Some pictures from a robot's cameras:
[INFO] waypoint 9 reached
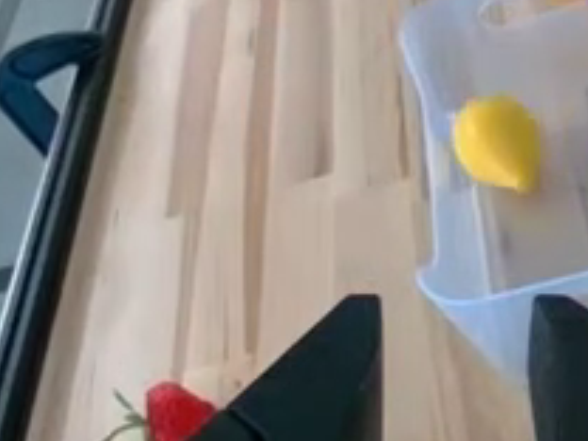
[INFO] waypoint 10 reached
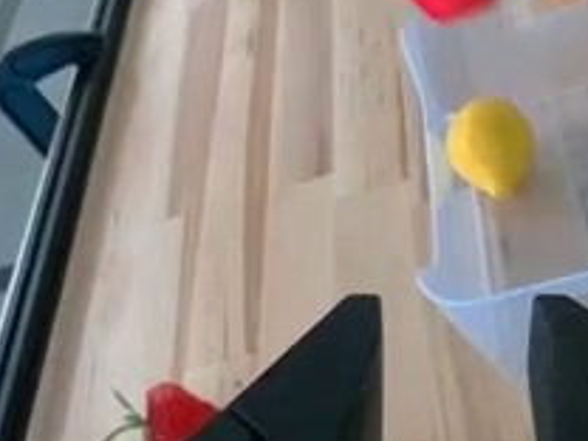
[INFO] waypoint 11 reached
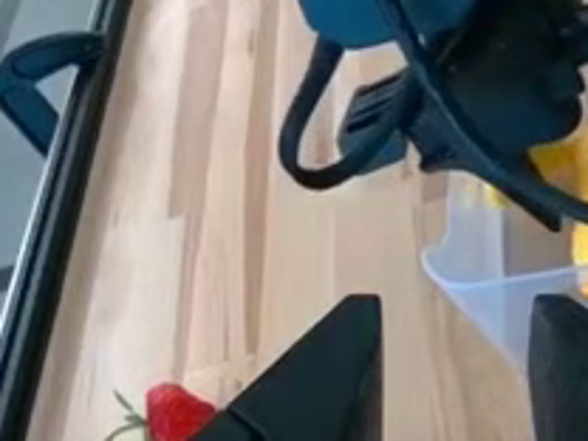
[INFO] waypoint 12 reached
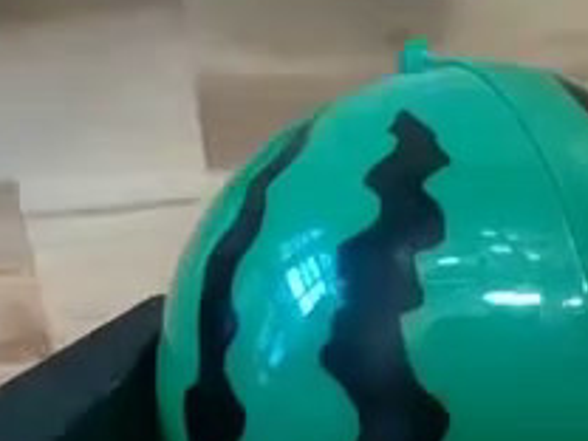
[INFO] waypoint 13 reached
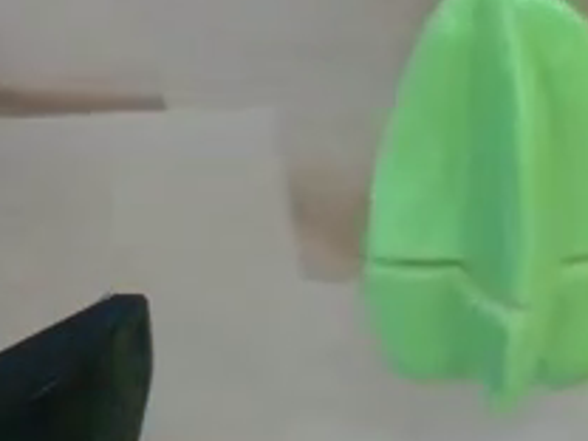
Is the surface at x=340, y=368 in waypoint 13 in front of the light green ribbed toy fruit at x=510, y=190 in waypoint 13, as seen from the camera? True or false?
false
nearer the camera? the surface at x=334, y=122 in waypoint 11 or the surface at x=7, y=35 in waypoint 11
The surface at x=334, y=122 in waypoint 11 is closer.
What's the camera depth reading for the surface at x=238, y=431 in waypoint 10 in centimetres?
Around 7.2 centimeters.
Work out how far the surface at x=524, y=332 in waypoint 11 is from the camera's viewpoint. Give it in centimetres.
Somewhere near 36.8 centimeters.
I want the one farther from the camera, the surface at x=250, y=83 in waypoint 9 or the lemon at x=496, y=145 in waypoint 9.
That would be the surface at x=250, y=83 in waypoint 9.
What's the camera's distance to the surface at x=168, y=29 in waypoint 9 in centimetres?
About 75.9 centimeters from the camera.
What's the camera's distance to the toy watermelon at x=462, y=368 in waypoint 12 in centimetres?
It's roughly 6.9 centimeters from the lens.
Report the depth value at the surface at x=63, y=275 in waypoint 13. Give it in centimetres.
The surface at x=63, y=275 in waypoint 13 sits about 22.1 centimeters away.
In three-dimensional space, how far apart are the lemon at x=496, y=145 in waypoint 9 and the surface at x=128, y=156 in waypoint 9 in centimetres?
They're about 30.2 centimeters apart.
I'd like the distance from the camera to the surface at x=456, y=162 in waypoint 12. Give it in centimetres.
The camera is 7.5 centimeters from the surface at x=456, y=162 in waypoint 12.
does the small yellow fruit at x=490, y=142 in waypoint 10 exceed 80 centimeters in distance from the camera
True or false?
false
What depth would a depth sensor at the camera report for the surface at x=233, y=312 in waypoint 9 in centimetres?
Around 52.4 centimeters.
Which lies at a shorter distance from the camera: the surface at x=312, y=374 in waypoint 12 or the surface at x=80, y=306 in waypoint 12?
Looks like the surface at x=312, y=374 in waypoint 12.
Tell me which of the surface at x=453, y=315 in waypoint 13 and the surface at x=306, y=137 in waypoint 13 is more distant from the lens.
It would be the surface at x=306, y=137 in waypoint 13.
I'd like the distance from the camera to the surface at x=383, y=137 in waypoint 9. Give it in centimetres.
55.6 centimeters, roughly.
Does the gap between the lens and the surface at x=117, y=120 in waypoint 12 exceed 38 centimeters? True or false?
false
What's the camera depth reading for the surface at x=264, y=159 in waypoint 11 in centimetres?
Estimated at 59.5 centimeters.
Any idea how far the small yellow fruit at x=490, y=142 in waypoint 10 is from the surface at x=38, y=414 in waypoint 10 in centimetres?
~29.9 centimeters
